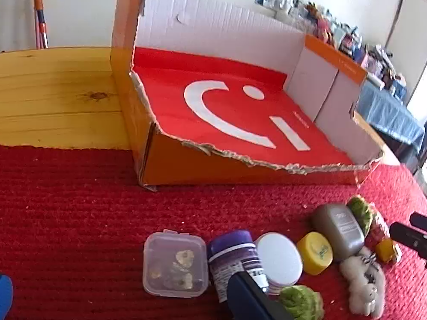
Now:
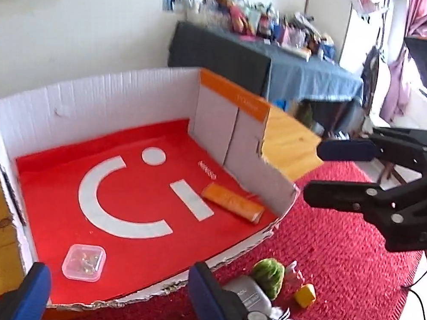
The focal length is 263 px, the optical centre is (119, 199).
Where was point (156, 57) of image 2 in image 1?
hidden
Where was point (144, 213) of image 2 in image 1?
[248, 126]
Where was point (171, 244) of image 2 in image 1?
[275, 155]
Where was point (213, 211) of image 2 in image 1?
[309, 147]
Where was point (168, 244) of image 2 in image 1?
[272, 154]
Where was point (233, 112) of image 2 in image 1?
[332, 74]
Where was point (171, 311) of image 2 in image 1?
[276, 213]
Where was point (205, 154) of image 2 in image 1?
[298, 108]
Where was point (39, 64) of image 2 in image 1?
hidden
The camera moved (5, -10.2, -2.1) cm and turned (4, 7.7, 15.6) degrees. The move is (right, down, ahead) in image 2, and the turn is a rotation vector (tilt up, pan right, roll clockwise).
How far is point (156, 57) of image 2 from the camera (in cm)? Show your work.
Match in image 1: hidden, so can't triangulate
Estimated depth ≈ 131.1 cm
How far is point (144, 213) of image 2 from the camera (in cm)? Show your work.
Match in image 1: (248, 126)
Lens distortion: too large to triangulate
Estimated depth ≈ 28.1 cm
